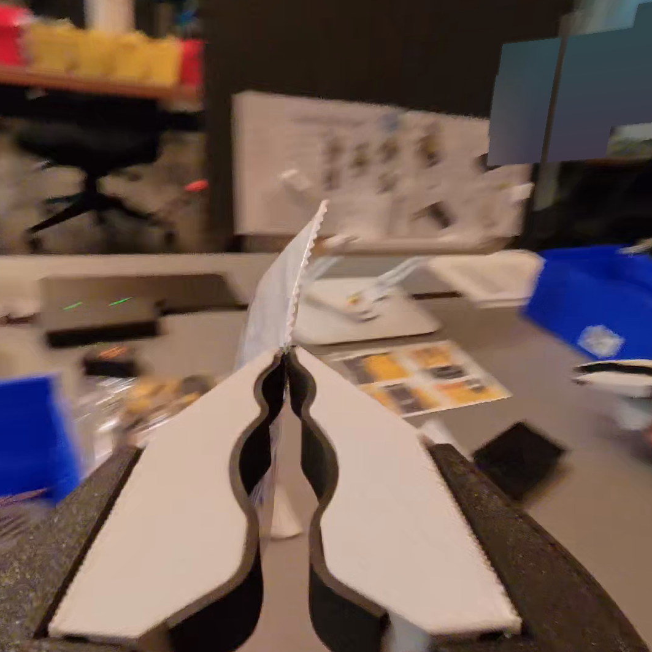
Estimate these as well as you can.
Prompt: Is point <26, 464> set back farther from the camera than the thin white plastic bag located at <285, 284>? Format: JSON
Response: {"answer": true}

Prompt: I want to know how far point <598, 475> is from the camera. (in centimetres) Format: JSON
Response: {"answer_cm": 52.6}

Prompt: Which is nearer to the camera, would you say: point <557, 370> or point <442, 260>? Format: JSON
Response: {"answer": "point <557, 370>"}

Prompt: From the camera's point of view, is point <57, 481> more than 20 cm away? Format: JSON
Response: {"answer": true}

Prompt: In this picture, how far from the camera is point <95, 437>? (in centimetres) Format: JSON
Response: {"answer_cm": 41.0}

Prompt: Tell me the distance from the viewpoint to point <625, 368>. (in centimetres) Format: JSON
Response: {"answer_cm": 55.7}

